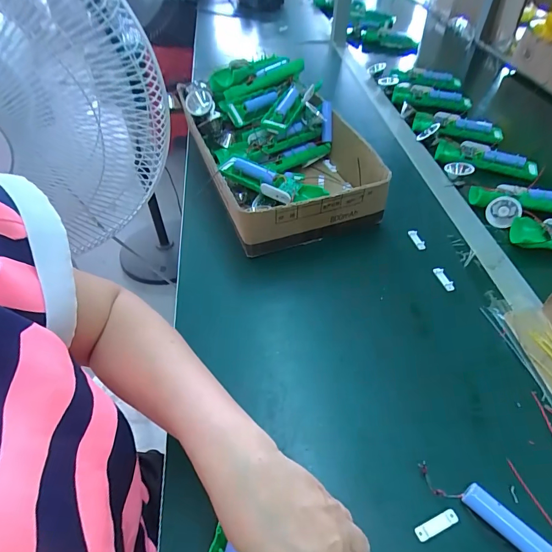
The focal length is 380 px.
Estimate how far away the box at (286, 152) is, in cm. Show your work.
Opposite edges: (242, 59), (324, 236)
True size ≈ 31.5 cm
Size in pixels = sqrt((324 - 242)^2 + (236 - 59)^2) = 195 px
Depth = focal length * true size / size in pixels = 380 * 31.5 / 195 = 61.4 cm
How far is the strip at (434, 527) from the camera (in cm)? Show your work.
Opposite edges: (416, 536), (456, 514)
True size ≈ 3.7 cm
Size in pixels = sqrt((456 - 416)^2 + (536 - 514)^2) = 46 px
Depth = focal length * true size / size in pixels = 380 * 3.7 / 46 = 30.6 cm
